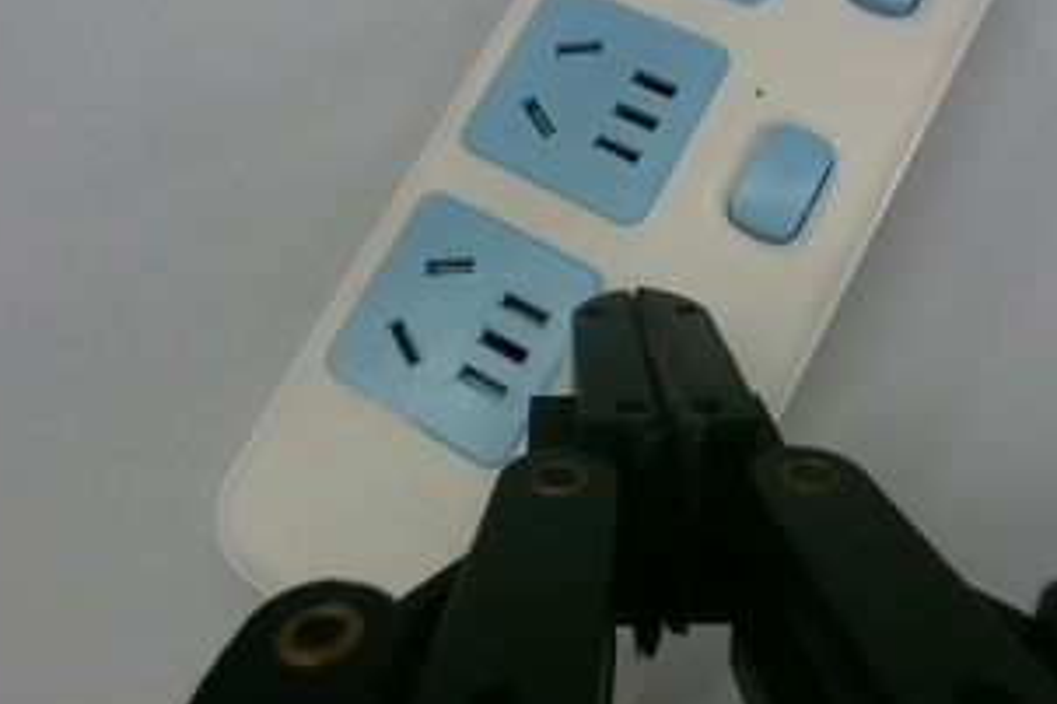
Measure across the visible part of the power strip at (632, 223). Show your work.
Real span ≈ 6.9 cm
Endpoints: (450, 112), (818, 336)
Span in the image = √((818 − 450)² + (336 − 112)²) = 431 px
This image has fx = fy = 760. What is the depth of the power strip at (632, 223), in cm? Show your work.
Distance = focal length × real span ÷ span in the image = 760 × 6.9 ÷ 431 = 12.2 cm
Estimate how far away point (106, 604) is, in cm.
14.7
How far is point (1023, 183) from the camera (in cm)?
13.9
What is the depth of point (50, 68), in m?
0.180
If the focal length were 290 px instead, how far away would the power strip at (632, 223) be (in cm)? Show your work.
Distance = focal length × real span ÷ span in the image = 290 × 6.9 ÷ 431 = 4.6 cm
